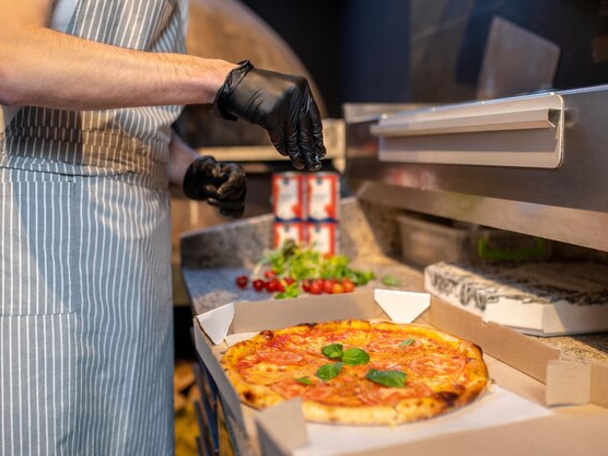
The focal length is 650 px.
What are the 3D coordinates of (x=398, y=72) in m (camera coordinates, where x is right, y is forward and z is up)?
(0.67, 4.55, 1.09)

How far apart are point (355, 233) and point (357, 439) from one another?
172 centimetres

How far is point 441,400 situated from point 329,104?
18.9ft

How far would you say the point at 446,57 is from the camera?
2.97 m

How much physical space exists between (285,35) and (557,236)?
5318 millimetres

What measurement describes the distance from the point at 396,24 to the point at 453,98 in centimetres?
191

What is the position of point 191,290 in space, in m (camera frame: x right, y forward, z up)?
(-0.34, 1.94, -0.19)

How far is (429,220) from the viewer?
8.19ft

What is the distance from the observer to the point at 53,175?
130 centimetres

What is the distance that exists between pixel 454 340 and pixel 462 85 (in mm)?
1858

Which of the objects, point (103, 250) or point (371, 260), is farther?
point (371, 260)

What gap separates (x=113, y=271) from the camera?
1355mm

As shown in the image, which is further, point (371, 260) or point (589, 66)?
point (371, 260)

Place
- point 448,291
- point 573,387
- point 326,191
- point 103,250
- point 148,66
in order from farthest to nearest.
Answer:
point 326,191
point 448,291
point 103,250
point 148,66
point 573,387

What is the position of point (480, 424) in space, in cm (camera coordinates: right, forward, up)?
(24, 87, -27)

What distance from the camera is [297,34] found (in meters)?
6.17

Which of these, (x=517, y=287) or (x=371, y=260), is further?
(x=371, y=260)

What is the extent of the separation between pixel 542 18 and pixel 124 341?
5.44ft

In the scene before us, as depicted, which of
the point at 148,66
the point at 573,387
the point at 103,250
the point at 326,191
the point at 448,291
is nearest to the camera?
the point at 573,387

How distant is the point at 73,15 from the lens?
1.29 m

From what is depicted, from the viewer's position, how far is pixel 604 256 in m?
1.69

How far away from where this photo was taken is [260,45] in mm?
3998

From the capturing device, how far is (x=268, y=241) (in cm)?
246
